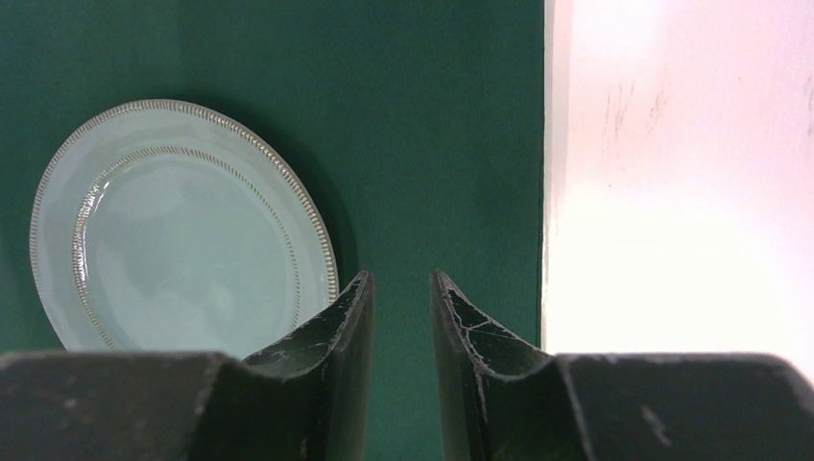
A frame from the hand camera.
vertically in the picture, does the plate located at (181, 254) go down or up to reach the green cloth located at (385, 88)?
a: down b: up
b
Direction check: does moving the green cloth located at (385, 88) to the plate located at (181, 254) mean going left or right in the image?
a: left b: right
a
